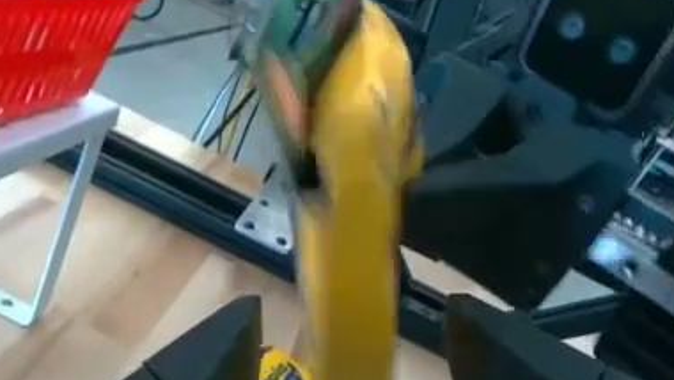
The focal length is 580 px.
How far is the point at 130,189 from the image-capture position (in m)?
0.469

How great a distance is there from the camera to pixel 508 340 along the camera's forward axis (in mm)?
86

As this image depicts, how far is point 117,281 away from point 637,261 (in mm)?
310

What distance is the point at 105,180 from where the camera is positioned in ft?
1.533

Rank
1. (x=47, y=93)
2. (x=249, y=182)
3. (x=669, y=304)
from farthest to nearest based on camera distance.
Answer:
(x=249, y=182) → (x=47, y=93) → (x=669, y=304)

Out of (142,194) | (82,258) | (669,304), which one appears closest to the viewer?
(669,304)

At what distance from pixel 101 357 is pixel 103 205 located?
16.4cm

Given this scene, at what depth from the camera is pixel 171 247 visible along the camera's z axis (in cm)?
43.6

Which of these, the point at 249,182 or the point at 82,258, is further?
the point at 249,182

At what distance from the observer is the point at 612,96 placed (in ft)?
0.610

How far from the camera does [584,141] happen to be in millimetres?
172

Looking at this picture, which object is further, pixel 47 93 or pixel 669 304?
pixel 47 93

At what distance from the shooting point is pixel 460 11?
1.421ft

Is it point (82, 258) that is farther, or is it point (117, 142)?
point (117, 142)

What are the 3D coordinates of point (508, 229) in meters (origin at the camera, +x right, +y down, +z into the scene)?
(0.049, 0.012, 0.168)

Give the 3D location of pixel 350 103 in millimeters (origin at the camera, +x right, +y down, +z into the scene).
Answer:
(2, -12, 82)

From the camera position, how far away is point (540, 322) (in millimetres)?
462

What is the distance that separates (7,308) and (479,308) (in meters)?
0.300

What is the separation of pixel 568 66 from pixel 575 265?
0.215ft

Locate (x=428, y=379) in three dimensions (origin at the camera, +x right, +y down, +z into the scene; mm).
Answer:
(70, 146, 441)

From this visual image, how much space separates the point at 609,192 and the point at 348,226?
0.113 m

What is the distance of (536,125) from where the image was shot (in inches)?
7.49

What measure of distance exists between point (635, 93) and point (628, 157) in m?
0.027
